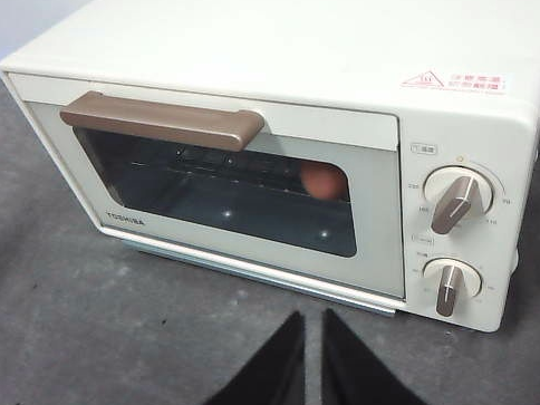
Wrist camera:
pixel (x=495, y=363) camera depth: 34.7 cm
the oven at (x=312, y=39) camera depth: 31.5 cm
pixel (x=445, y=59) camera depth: 26.9 cm
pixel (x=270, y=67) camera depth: 29.9 cm
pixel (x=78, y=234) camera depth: 53.8 cm
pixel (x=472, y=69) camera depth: 25.6 cm
